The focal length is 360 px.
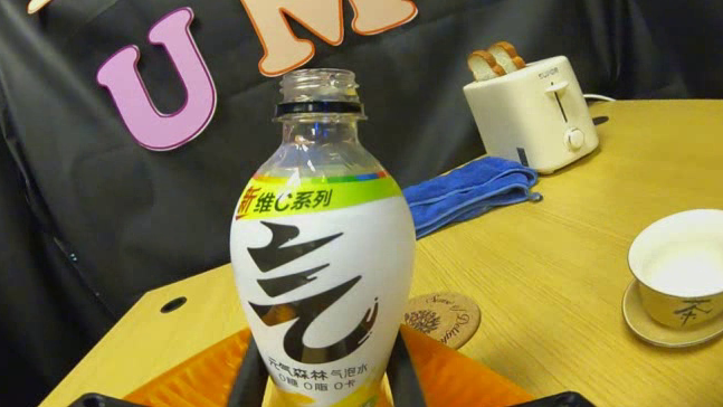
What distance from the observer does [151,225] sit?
2.208 ft

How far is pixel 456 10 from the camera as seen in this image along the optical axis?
64.4 centimetres

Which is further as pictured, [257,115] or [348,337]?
[257,115]

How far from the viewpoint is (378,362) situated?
112 mm

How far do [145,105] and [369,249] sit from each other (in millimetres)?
736

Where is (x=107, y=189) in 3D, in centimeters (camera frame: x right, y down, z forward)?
(-54.0, -2.3, 62.6)

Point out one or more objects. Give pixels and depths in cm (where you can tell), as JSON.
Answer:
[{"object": "bottle", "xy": [322, 270], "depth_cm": 9.0}, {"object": "open teacup", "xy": [693, 265]}]

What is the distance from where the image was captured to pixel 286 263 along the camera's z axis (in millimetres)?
90

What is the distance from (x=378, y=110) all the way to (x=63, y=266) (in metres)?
0.779

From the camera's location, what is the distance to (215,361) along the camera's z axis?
106 mm

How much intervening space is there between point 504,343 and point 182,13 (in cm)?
81.0

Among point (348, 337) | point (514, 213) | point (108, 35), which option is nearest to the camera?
point (348, 337)

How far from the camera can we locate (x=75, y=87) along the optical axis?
56.7 centimetres

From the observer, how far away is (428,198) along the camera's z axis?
54.9 cm

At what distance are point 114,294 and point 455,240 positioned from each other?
733mm

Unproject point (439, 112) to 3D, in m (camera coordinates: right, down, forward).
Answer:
(0.162, -0.206, 0.691)

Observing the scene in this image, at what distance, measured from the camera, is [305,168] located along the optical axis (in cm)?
9.7

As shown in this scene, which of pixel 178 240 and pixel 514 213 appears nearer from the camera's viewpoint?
pixel 514 213
